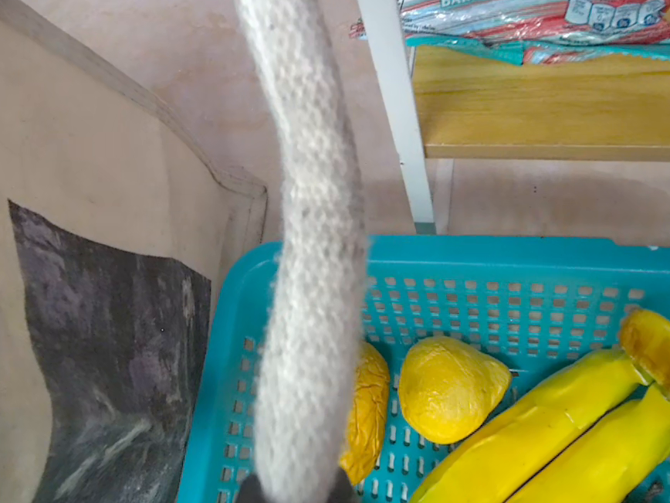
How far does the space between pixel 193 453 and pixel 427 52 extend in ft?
0.721

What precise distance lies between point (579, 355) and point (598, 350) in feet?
0.058

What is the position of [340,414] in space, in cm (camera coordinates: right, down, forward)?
(0.0, 2.3, 8.4)

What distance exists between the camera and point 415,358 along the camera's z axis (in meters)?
0.310

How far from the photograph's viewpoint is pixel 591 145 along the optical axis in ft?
0.683

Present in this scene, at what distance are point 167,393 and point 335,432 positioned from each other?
0.710 ft

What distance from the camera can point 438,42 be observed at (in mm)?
215

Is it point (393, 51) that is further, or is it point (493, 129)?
point (493, 129)

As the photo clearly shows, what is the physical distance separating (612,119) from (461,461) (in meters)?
0.183

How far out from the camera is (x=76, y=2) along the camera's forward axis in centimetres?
61.0

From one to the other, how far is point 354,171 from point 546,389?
26.4cm

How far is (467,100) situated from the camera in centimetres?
22.9

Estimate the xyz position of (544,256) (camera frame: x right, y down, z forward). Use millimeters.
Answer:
(98, 1, 256)

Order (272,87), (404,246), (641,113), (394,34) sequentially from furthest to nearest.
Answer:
(404,246), (641,113), (394,34), (272,87)

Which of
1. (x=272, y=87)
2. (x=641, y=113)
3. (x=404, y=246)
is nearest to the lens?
(x=272, y=87)

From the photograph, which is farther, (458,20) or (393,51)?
(458,20)

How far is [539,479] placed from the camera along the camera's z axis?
29.4 cm

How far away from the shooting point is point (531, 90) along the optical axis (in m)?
0.222

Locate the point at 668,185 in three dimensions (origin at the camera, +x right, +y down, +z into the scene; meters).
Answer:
(0.216, -0.043, 0.355)

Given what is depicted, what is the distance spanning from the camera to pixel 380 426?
1.059 ft

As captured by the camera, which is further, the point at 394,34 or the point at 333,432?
the point at 394,34

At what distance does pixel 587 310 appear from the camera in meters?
0.278

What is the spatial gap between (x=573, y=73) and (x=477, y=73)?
0.038 meters
